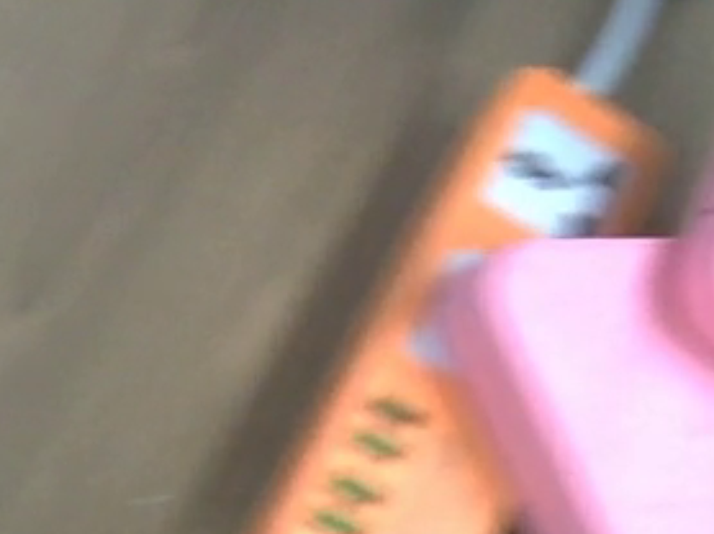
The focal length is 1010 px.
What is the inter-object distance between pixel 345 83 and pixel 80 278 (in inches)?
4.26

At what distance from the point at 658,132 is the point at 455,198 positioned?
9.9 centimetres

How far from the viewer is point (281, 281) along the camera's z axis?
1.004 ft

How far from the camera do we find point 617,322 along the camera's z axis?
0.23 metres

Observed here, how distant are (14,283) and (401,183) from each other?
12.4cm

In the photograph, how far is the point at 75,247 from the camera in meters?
0.31

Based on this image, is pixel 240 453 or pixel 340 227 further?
pixel 340 227

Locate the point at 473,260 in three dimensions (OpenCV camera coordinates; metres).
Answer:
(0.030, -0.001, 0.264)

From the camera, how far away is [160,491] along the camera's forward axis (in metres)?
0.28

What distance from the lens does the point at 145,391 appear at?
0.947 ft

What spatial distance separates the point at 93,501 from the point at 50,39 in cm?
16.3

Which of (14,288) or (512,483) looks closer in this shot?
(512,483)

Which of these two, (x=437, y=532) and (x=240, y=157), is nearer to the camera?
(x=437, y=532)

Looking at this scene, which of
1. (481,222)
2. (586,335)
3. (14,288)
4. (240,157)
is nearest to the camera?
(586,335)

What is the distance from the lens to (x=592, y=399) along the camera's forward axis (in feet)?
0.74

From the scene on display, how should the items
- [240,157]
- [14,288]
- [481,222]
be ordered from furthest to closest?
[240,157], [14,288], [481,222]

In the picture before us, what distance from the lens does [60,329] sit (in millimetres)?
297

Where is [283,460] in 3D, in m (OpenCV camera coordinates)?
(-0.021, 0.055, 0.279)

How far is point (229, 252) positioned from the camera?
31.0 centimetres

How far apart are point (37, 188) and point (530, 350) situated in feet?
0.57

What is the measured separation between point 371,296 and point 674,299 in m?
0.10

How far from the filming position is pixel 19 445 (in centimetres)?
28.1

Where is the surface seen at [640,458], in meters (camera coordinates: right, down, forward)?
(0.064, 0.044, 0.227)
